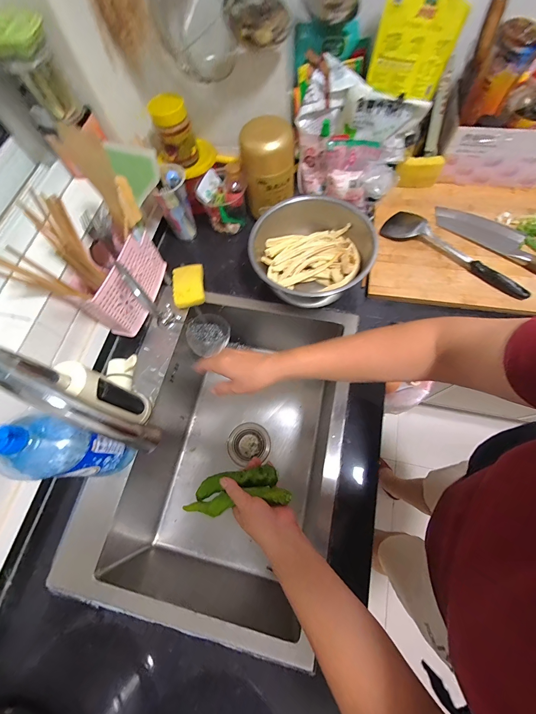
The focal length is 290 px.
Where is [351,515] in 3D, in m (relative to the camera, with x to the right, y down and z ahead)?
(0.141, 0.267, 0.487)

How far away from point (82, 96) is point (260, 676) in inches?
40.66

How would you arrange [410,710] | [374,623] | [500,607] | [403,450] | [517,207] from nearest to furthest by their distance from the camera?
[500,607]
[410,710]
[374,623]
[517,207]
[403,450]

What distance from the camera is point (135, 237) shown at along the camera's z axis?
1.797 ft

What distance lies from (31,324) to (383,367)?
1.785 ft

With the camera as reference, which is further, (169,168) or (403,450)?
(403,450)

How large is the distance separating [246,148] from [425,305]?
480 millimetres

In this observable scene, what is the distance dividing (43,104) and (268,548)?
2.440 feet

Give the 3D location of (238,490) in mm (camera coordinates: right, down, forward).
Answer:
(-43, 194, 420)

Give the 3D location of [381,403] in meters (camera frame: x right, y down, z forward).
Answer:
(0.215, 0.089, 0.549)

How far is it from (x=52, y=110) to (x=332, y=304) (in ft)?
1.904

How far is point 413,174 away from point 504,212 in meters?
0.222

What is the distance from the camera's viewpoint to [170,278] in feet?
2.218

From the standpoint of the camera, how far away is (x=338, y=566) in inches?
17.64

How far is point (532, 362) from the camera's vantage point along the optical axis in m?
0.238

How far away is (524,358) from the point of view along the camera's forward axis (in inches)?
9.55

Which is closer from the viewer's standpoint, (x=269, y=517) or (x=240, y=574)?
(x=269, y=517)

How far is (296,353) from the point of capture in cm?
38.3

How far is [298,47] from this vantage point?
23.51 inches

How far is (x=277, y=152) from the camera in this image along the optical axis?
55.8 cm

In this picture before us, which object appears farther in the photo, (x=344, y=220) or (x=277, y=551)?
(x=344, y=220)

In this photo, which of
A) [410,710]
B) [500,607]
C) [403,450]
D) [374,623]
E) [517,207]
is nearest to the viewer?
[500,607]

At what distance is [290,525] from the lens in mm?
392
